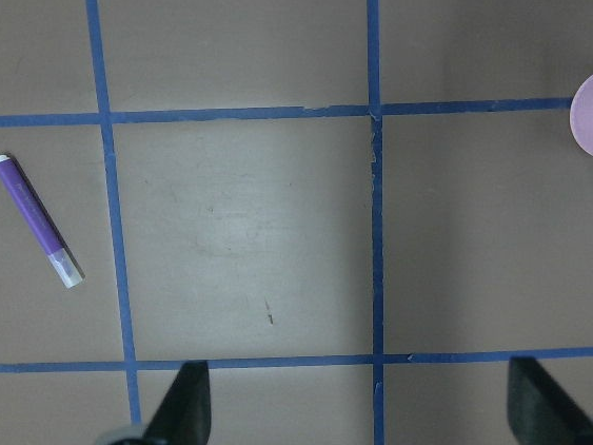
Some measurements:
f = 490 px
What lateral offset do the fingertips have to make up to be aligned with the purple pen at (6, 170)?
Answer: Maybe 29.1 cm left.
After going 20 cm forward, am I still short of the purple pen at (6, 170)? Write 1 for yes and 0 for no.
Answer: 1
